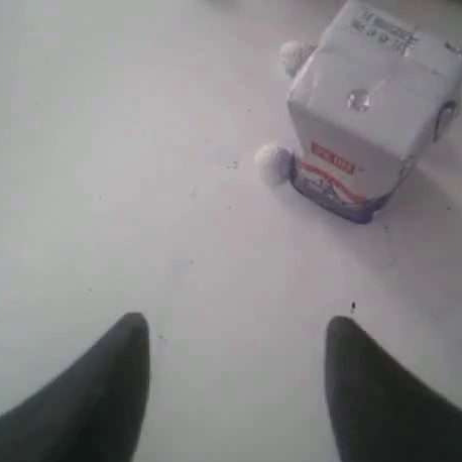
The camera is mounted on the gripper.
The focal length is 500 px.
Prompt: Sideways and up-down adjustment to point the claw at the small carton seen at (368, 120) (mm)?
Response: Right: 40 millimeters and up: 48 millimeters.

Prompt: From the fingertips, how far forward (along the gripper axis) is the small carton seen at (368, 120) (mm)?
Response: 46 millimeters.

